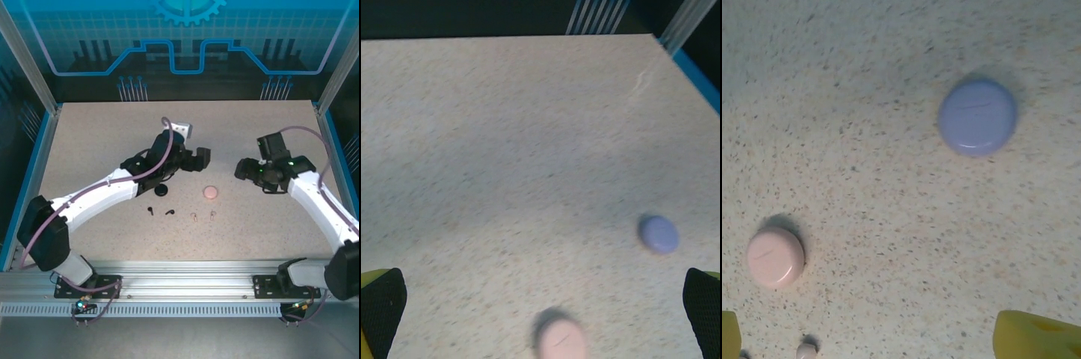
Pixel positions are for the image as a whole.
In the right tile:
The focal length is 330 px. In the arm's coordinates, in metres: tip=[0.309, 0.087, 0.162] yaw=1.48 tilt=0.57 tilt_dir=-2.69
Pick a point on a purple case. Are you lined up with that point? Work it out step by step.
Purple case: pixel (976, 117)
Going straight down, the gripper lands at: (932, 256)
Error right in the picture ≈ 0.032 m
Error up in the picture ≈ 0.091 m
Picture right, in the arm's axes = (cos(yaw), sin(yaw)) = (cos(1.48), sin(1.48)) = (0.091, 0.996)
Picture up, in the arm's axes = (-sin(yaw), cos(yaw)) = (-0.996, 0.091)
Move = error right × picture right + error up × picture up = 0.032 × (0.091, 0.996) + 0.091 × (-0.996, 0.091) = (-0.088, 0.040) m
Target = tip + move = (0.309, 0.087) + (-0.088, 0.040) = (0.221, 0.127) m
Distance to move = √((-0.088)² + 0.040²) = 0.097 m
Lined up (within 0.02 m)? 0.097 ≥ 0.02, so no
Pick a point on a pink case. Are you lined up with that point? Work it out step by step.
Pink case: pixel (774, 257)
Going straight down, the gripper lands at: (932, 256)
Error right in the picture ≈ -0.117 m
Error up in the picture ≈ -0.002 m
Picture right, in the arm's axes = (cos(yaw), sin(yaw)) = (cos(1.48), sin(1.48)) = (0.091, 0.996)
Picture up, in the arm's axes = (-sin(yaw), cos(yaw)) = (-0.996, 0.091)
Move = error right × picture right + error up × picture up = -0.117 × (0.091, 0.996) + (-0.002) × (-0.996, 0.091) = (-0.009, -0.117) m
Target = tip + move = (0.309, 0.087) + (-0.009, -0.117) = (0.300, -0.030) m
Distance to move = √((-0.009)² + (-0.117)²) = 0.117 m
Lined up (within 0.02 m)? 0.117 ≥ 0.02, so no
